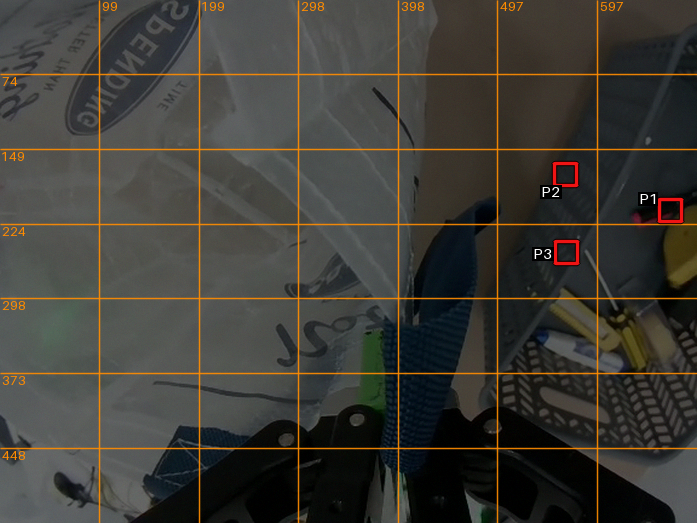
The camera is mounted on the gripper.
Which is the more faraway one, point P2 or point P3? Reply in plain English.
Point P2 is the more distant one.
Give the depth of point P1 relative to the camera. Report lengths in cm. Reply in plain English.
Estimated at 31.6 centimetres.
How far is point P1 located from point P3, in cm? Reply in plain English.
Best guess: 16.1 centimetres.
